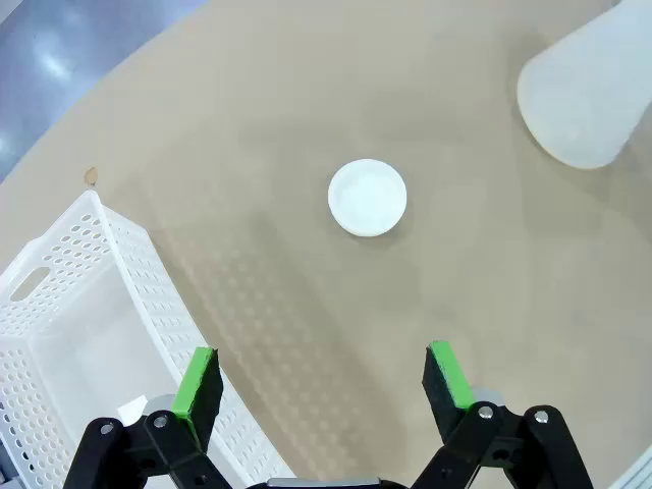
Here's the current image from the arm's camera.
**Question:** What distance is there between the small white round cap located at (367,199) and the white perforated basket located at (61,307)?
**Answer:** 28 cm

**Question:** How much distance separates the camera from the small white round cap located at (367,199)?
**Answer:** 25 cm

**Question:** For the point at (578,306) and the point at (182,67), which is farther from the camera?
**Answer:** the point at (182,67)

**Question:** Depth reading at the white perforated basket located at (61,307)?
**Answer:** 27 cm

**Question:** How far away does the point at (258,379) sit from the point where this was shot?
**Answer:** 25 cm

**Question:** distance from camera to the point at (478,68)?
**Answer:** 26 cm

